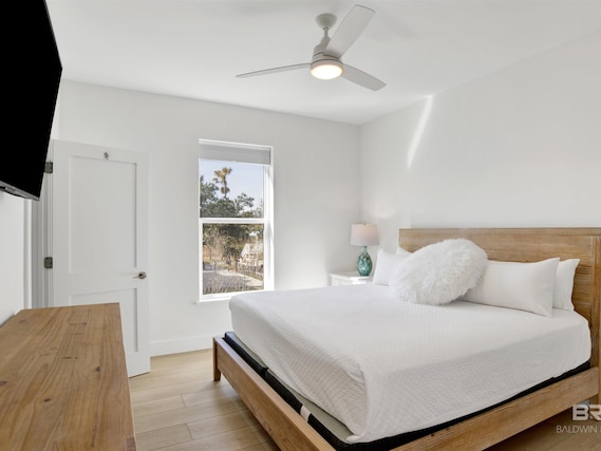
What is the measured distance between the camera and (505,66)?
296cm

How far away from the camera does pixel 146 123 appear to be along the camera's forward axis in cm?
357

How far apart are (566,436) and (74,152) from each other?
3.88m

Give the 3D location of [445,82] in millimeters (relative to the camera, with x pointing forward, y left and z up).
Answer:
(3313, -1311, 1291)

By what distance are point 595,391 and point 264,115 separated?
3.70 metres

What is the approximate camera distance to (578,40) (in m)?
2.53

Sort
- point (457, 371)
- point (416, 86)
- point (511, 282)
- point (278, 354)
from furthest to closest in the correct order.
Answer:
point (416, 86) > point (511, 282) > point (278, 354) > point (457, 371)

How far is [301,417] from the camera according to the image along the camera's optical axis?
168 cm

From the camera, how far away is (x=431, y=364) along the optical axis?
62.1 inches

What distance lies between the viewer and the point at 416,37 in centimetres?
252

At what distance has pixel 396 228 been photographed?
414 cm

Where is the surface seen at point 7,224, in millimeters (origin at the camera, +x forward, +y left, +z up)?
(1689, 1328, 5)

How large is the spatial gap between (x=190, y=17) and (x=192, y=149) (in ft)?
5.36

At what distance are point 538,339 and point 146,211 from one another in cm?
302

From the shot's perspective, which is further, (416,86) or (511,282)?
(416,86)

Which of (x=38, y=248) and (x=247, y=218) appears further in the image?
(x=247, y=218)

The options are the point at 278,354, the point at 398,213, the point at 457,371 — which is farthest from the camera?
the point at 398,213

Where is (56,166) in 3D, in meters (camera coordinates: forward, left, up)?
(2.86, 1.88, 0.45)

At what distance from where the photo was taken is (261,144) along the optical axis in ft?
13.5

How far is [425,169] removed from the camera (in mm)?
3759

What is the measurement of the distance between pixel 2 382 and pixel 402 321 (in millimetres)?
1773

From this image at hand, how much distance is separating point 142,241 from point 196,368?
4.00 ft
